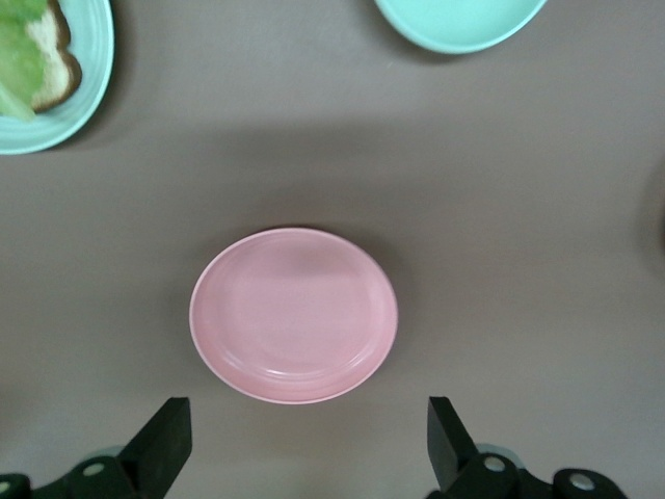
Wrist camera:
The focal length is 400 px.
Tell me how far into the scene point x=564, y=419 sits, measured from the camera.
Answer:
Around 490 mm.
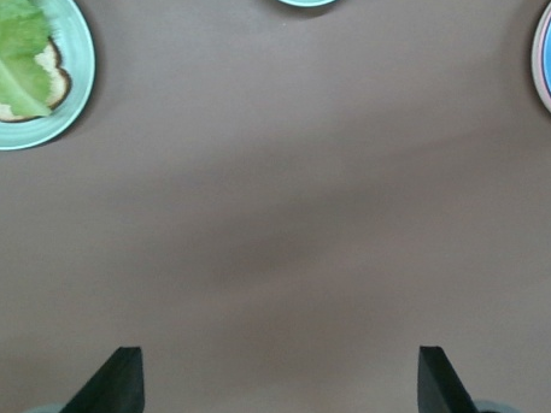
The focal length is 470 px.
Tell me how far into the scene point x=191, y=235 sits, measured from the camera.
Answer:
Around 576 mm.
